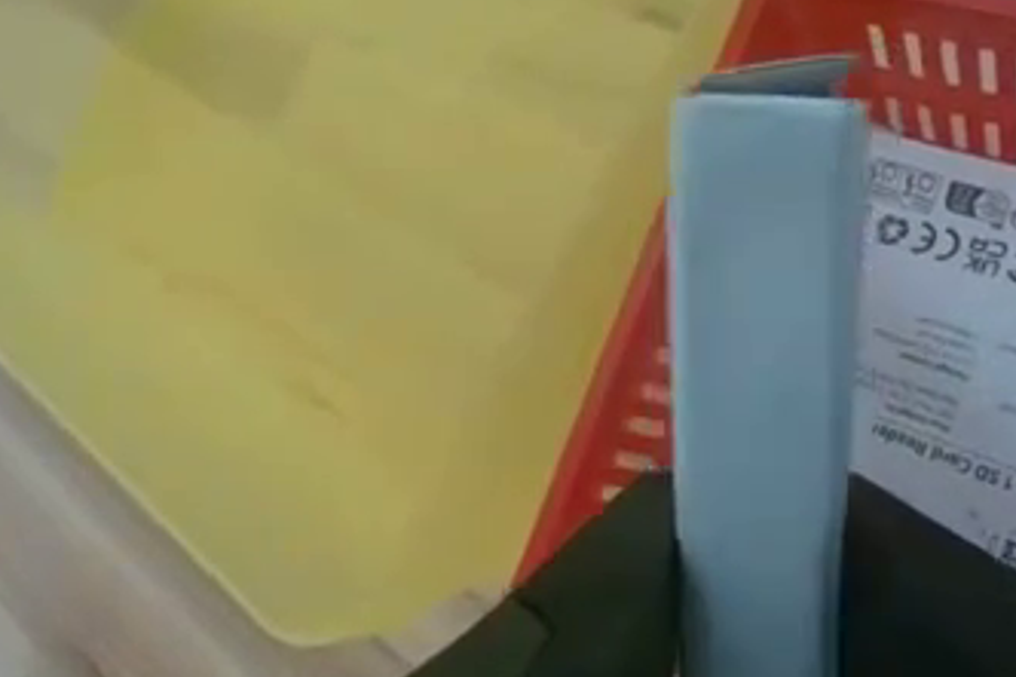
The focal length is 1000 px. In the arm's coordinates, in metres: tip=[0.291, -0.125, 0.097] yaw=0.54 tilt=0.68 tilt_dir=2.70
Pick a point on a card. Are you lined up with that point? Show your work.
Card: pixel (766, 436)
Spot straight below the gripper: (753, 509)
Error right in the picture ≈ 0.009 m
Error up in the picture ≈ 0.005 m
Picture right, in the arm's axes = (cos(yaw), sin(yaw)) = (cos(0.54), sin(0.54)) = (0.858, 0.514)
Picture up, in the arm's axes = (-sin(yaw), cos(yaw)) = (-0.514, 0.858)
Move = error right × picture right + error up × picture up = 0.009 × (0.858, 0.514) + 0.005 × (-0.514, 0.858) = (0.005, 0.009) m
New position = tip + move = (0.291, -0.125) + (0.005, 0.009) = (0.296, -0.116) m
Length of the move = √(0.005² + 0.009²) = 0.010 m
Lined up (within 0.02 m)? 0.010 < 0.02, so yes
